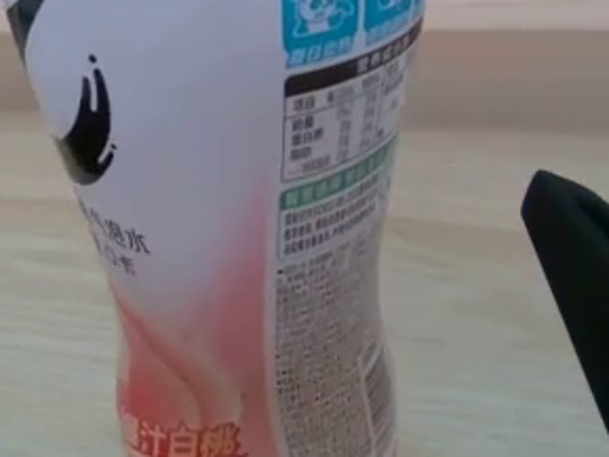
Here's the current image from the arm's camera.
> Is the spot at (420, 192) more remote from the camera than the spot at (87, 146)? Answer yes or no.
Yes.
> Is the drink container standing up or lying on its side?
It is standing upright.
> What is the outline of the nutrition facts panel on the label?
Roughly rectangular
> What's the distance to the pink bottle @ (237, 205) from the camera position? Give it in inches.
3.9 inches.
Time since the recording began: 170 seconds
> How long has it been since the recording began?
170 seconds
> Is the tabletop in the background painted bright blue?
No, it is a pale wood-like colour.
